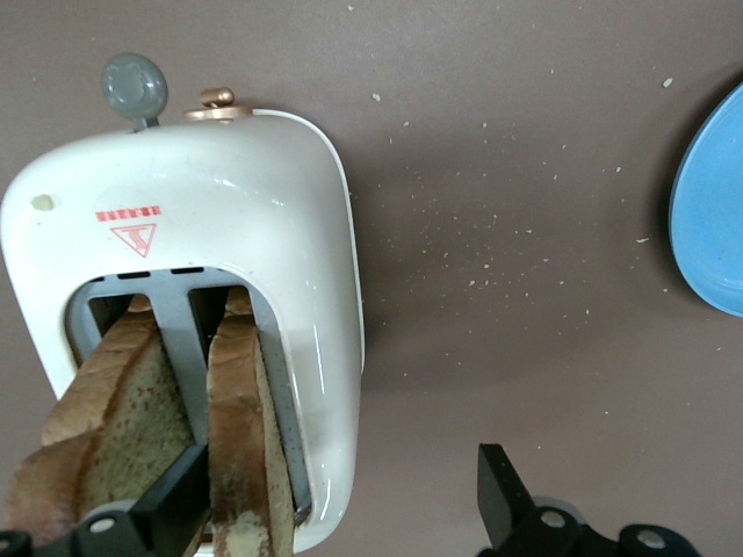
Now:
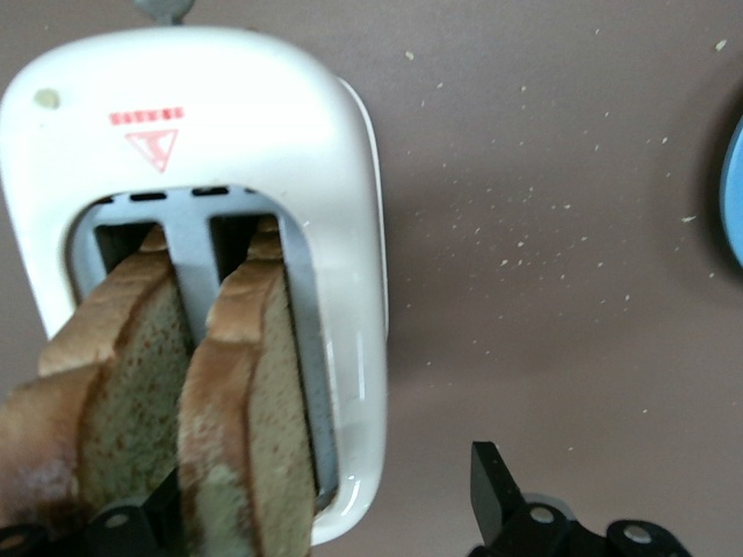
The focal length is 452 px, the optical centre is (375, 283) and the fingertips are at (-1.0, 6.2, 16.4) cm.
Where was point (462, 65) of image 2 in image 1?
[426, 104]
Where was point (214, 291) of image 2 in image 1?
[197, 349]
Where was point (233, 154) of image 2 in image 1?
[205, 243]
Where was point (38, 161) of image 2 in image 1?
[38, 252]
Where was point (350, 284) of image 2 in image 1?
[313, 344]
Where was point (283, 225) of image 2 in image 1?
[253, 296]
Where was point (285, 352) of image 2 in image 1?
[266, 402]
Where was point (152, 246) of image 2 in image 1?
[138, 307]
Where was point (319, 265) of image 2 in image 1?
[285, 328]
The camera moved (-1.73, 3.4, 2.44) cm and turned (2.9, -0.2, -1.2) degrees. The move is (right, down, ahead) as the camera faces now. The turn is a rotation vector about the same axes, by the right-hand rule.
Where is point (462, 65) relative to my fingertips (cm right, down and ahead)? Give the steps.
In image 1: (426, 104)
Lens distortion: small
With the camera's turn undone = (426, 104) rotated by (-2.9, 0.2, 1.2) degrees = (430, 131)
Parallax in y = 131 - 65 = 66 px
Pixels from centre = 131 - 283 = -152 px
Depth = (focal length * move down - pixels from centre * move ahead) / parallax = (452 * 3.4 - (-152) * 2.44) / 66 = (1536.8 - (-370.88)) / 66 = 1907.68 / 66 = 28.9 cm
Right of the camera ~ 5.6 cm
Down from the camera ~ -14.1 cm
Offset = (right, down, depth) - fingertips = (5.6, -14.1, 28.9) - (-1.0, 6.2, 16.4) = (6.6, -20.3, 12.5) cm
Would closing now pinch that exact spot? no
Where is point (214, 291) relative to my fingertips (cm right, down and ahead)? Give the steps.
In image 1: (197, 349)
Lens distortion: small
With the camera's turn undone = (197, 349) rotated by (-2.9, 0.2, 1.2) degrees = (196, 369)
Parallax in y = 369 - 291 = 78 px
Pixels from centre = 369 - 283 = 86 px
Depth = (focal length * move down - pixels from centre * move ahead) / parallax = (452 * 3.4 - 86 * 2.44) / 78 = (1536.8 - 209.84) / 78 = 1326.96 / 78 = 17.0 cm
Right of the camera = (x - centre x) * depth / focal length = (214 - 375) * 17.0 / 452 = -6.1 cm
Down from the camera = (y - centre y) * depth / focal length = (291 - 283) * 17.0 / 452 = 0.3 cm
Offset = (right, down, depth) - fingertips = (-6.1, 0.3, 17.0) - (-1.0, 6.2, 16.4) = (-5.1, -5.9, 0.6) cm
Would closing now pinch that exact spot? no
